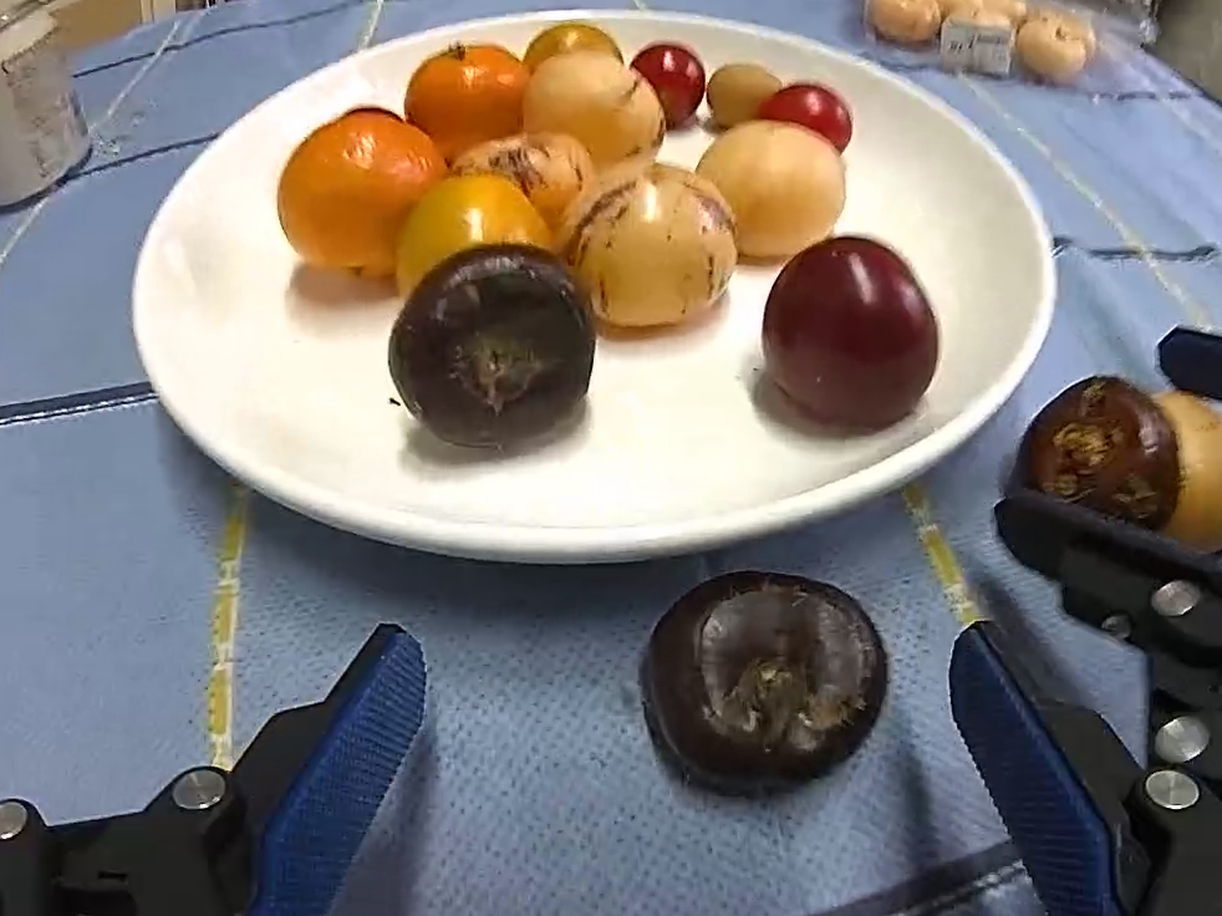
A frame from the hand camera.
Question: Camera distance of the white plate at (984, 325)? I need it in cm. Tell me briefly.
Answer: Along the camera's viewing axis, the white plate at (984, 325) is 18.1 cm out.

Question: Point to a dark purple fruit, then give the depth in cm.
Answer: (763, 680), 12.1 cm

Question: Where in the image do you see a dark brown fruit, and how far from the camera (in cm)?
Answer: (1099, 447), 15.2 cm

